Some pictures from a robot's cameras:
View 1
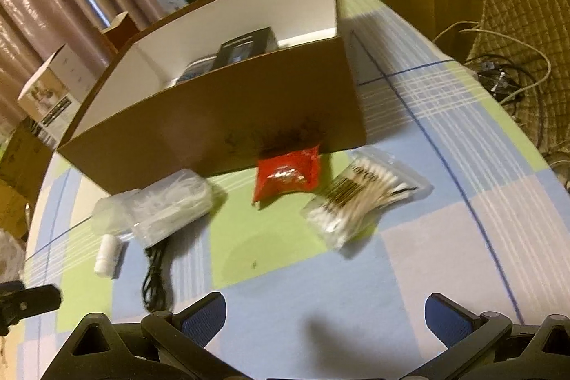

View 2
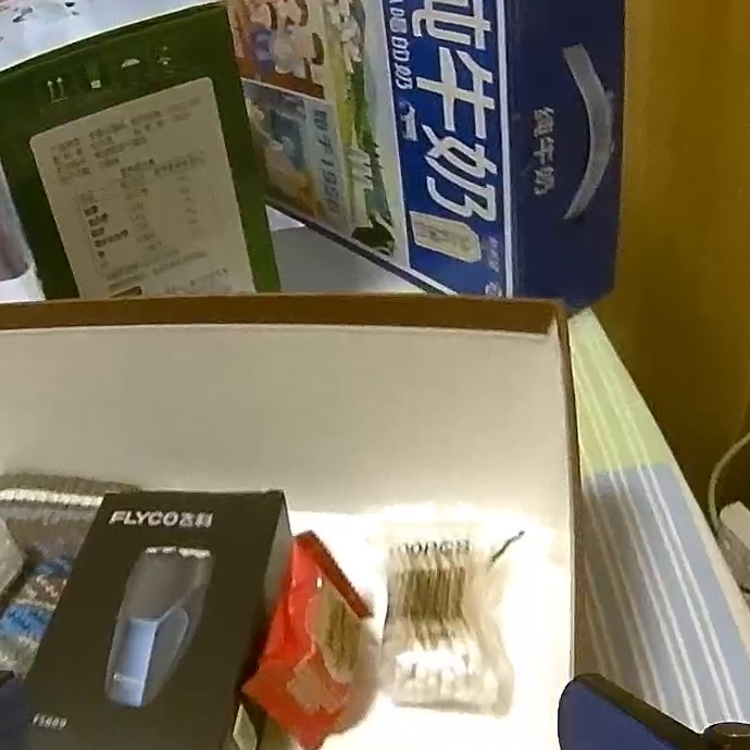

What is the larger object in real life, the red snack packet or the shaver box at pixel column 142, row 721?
shaver box
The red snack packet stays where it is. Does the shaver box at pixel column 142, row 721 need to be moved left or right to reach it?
right
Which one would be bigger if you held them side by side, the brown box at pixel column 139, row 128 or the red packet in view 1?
brown box
